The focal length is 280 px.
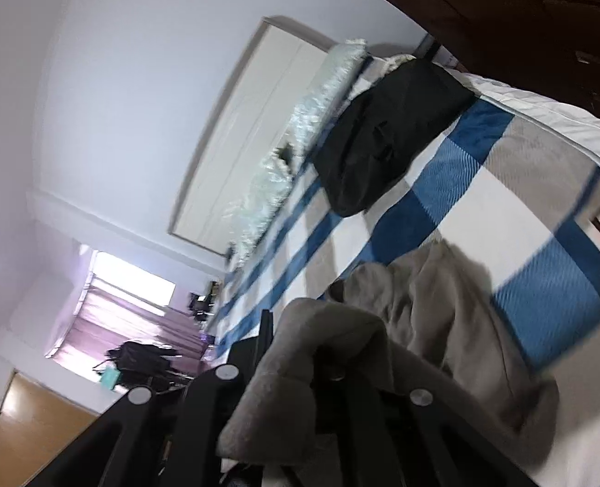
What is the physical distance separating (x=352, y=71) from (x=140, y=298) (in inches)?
188.45

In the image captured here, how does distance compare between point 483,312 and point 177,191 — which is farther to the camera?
point 177,191

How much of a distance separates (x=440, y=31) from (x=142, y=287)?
528.3 cm

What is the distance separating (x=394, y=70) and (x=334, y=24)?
1.24 meters

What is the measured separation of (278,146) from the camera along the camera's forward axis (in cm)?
183.9

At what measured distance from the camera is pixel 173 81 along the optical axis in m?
1.58

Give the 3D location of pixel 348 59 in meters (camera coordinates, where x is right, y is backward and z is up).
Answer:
(0.254, -1.176, 0.918)

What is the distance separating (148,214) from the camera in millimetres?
2222

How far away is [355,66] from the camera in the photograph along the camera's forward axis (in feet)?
3.85

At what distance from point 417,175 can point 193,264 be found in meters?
2.38

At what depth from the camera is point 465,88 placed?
44.0 cm

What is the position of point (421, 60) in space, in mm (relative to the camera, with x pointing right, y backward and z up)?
(315, -554, 462)

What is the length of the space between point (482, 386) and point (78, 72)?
106.18 inches

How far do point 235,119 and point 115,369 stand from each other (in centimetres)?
279.5

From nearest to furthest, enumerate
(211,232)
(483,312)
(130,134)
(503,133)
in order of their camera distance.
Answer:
(483,312), (503,133), (130,134), (211,232)

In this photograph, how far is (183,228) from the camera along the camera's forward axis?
225.2 centimetres

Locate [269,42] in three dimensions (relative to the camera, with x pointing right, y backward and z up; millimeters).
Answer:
(-173, -1458, 1284)

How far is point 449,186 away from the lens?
47.0cm

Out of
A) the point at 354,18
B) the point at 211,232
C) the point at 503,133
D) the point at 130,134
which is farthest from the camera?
the point at 211,232

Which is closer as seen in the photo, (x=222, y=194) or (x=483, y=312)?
(x=483, y=312)

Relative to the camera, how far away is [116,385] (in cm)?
228.7

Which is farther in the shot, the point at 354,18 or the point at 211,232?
the point at 211,232

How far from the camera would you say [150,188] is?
2076 mm
